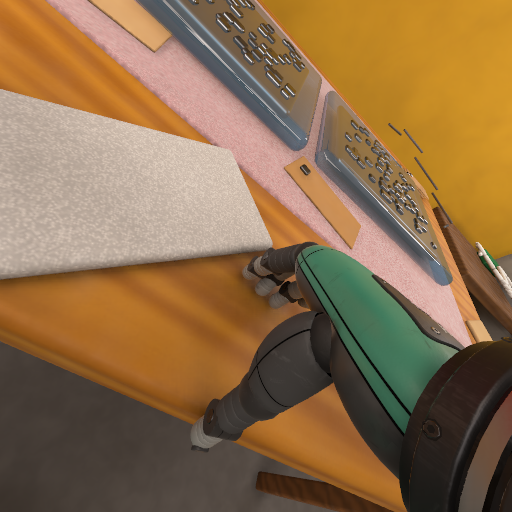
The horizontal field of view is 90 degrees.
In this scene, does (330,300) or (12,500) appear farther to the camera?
(12,500)

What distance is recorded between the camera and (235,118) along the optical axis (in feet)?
1.162

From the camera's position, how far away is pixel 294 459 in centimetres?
18.9

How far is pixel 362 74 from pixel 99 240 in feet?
5.201

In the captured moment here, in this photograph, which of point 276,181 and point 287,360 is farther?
point 276,181

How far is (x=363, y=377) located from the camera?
0.238 ft

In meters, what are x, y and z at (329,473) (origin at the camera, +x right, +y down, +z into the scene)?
(0.058, 0.171, 0.199)

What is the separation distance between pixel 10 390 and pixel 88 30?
0.802m

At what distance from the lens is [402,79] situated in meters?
1.262

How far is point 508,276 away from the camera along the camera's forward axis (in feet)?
5.573

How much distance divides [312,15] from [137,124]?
1.422 metres

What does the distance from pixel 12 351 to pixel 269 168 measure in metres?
0.811

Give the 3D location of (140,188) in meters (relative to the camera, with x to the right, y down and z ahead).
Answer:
(-0.086, -0.050, 0.189)

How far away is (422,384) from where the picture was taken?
64 mm

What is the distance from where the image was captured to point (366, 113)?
4.583ft

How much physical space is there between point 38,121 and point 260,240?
0.182 m

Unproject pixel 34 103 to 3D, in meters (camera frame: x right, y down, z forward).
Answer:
(-0.147, -0.101, 0.168)

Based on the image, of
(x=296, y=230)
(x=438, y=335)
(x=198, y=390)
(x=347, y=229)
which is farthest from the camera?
(x=347, y=229)

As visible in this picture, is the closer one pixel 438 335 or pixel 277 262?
pixel 438 335

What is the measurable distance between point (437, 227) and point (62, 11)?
1.121 m

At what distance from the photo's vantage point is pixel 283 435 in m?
0.183

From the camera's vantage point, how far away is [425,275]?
0.560 meters

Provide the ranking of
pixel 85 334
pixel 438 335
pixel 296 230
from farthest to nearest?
pixel 296 230, pixel 85 334, pixel 438 335
